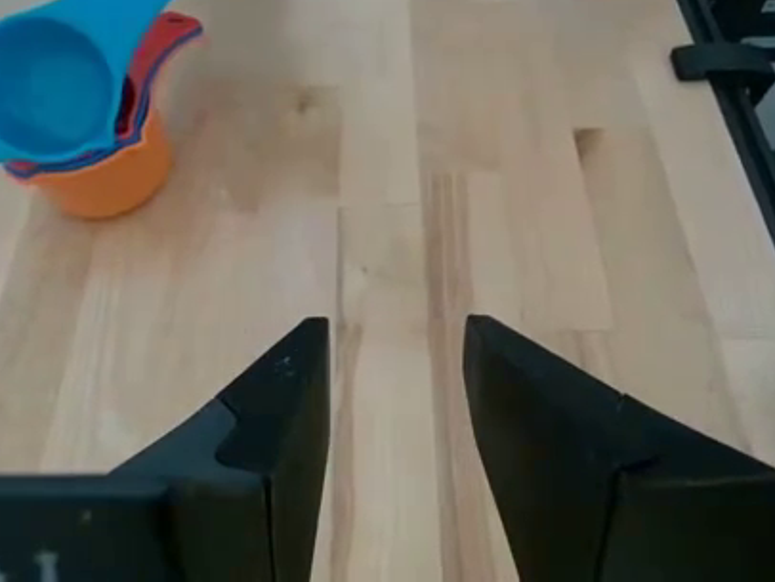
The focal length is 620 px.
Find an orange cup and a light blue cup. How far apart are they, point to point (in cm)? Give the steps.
Orange cup: pixel (104, 189), depth ≈ 33.4 cm
Light blue cup: pixel (50, 58), depth ≈ 30.4 cm
Offset across the image ≈ 6.5 cm
Depth offset = 33.4 - 30.4 = 3.0 cm
Distance = √(offset across the image² + depth offset²) = √(6.5² + 3.0²) = 7.2 cm
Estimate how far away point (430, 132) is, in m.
0.379
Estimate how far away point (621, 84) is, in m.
0.388
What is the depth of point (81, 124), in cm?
31.4
